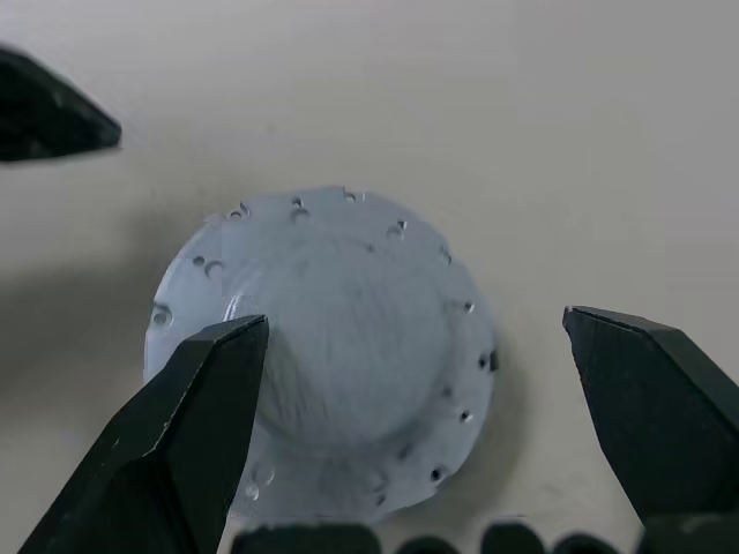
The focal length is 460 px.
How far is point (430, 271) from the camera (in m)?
0.11
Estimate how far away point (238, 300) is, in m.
0.10
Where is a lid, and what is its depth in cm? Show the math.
Position in the image: (329, 346)
Edge pixels: (231, 212), (420, 502)
Span in the image = sqrt((420 - 231)^2 + (502 - 212)^2) = 346 px
True span ≈ 8.0 cm
Distance = focal length * true span / span in the image = 460 * 8.0 / 346 = 10.6 cm
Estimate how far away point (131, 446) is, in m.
0.06
